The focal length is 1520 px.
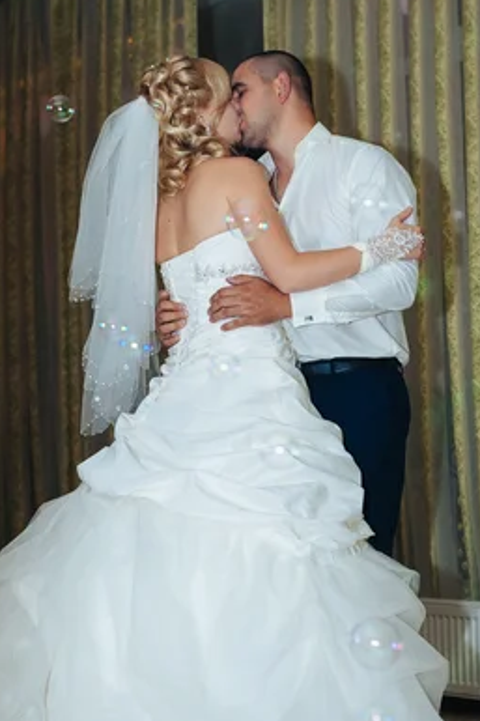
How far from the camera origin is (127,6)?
22.3 ft

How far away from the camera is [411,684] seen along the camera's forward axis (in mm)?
2824

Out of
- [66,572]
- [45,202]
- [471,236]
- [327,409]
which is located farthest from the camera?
[45,202]

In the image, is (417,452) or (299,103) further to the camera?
(417,452)

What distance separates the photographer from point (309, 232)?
3.71 meters

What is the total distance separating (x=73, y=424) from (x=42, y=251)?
0.95 metres

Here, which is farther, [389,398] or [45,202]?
[45,202]

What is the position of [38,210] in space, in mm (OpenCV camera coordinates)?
(-993, -740, 7444)

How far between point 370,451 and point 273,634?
80 cm

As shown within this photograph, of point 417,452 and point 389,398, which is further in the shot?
point 417,452

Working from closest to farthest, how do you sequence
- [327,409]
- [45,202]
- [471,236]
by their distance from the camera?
[327,409], [471,236], [45,202]

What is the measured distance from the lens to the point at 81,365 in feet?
22.6

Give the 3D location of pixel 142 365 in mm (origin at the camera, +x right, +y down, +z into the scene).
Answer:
(-218, 10, 3402)

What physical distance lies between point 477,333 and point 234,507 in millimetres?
2189

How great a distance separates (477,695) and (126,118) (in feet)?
8.17

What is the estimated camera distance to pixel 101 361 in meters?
3.39

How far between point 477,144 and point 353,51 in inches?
29.6

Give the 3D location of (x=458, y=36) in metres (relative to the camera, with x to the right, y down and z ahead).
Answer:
(0.74, -1.09, 5.13)

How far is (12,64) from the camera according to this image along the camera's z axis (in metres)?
7.55

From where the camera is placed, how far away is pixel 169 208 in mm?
3291

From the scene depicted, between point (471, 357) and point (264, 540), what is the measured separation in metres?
2.24

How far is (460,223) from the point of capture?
5037 mm

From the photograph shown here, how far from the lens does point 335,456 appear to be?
305 cm
